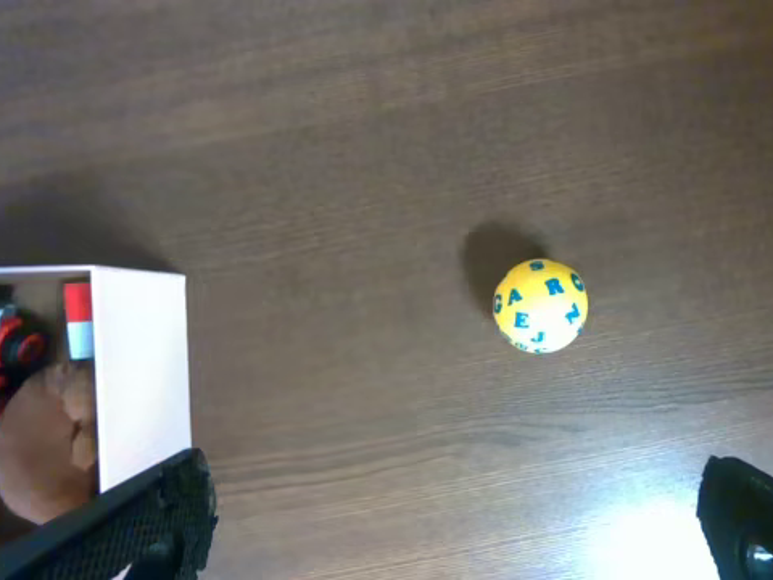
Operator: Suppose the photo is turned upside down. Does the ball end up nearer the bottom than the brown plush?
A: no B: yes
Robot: B
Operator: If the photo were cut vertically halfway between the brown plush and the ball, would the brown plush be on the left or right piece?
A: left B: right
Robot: A
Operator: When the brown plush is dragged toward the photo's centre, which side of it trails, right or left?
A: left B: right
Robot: A
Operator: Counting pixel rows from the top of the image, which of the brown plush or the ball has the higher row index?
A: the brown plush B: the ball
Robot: A
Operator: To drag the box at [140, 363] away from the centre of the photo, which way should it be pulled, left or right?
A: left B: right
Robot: A
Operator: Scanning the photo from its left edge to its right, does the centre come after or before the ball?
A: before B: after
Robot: A
